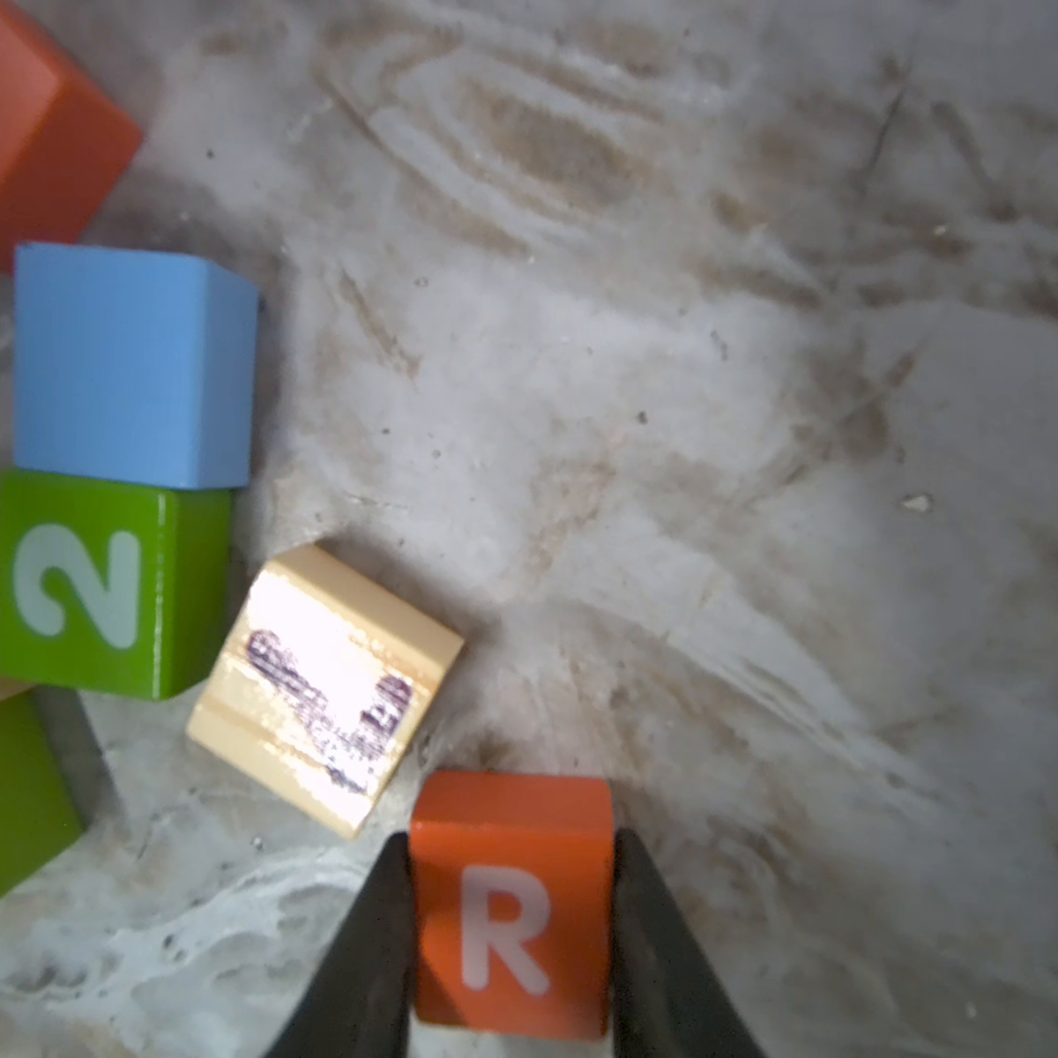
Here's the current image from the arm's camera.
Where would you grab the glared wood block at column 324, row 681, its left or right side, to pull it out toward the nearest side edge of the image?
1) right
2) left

2) left

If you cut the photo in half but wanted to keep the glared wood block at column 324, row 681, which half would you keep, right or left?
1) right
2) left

2) left

